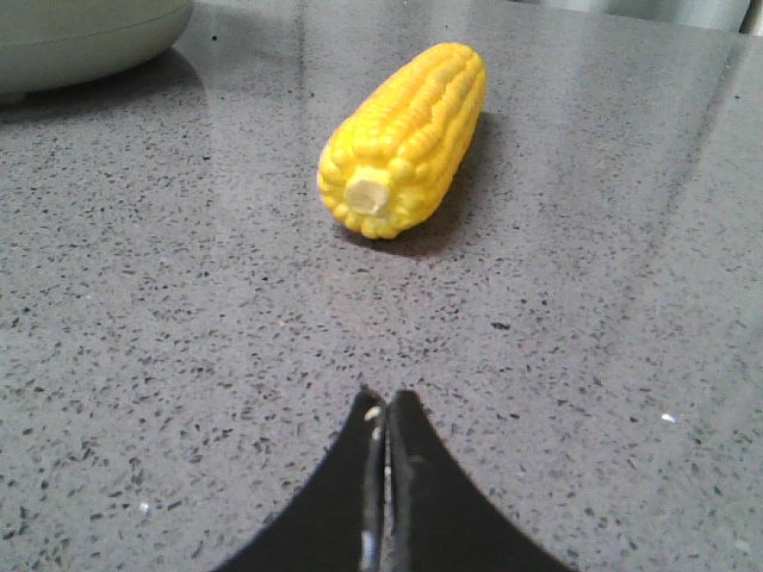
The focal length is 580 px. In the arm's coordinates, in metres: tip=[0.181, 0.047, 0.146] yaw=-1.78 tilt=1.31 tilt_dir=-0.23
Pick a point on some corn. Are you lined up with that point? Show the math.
Corn: at (388, 166)
Spot straight below the gripper: (379, 533)
Gap right in the picture ≈ 0.002 m
Gap up in the picture ≈ 0.112 m
Picture right, in the arm's axes = (cos(yaw), sin(yaw)) = (cos(-1.78), sin(-1.78)) = (-0.208, -0.978)
Picture up, in the arm's axes = (-sin(yaw), cos(yaw)) = (0.978, -0.208)
Move = gap right × picture right + gap up × picture up = 0.002 × (-0.208, -0.978) + 0.112 × (0.978, -0.208) = (0.109, -0.025) m
Target = tip + move = (0.181, 0.047) + (0.109, -0.025) = (0.290, 0.022) m
Distance to move = √(0.109² + (-0.025)²) = 0.112 m
Lined up (within 0.02 m)? 0.112 ≥ 0.02, so no
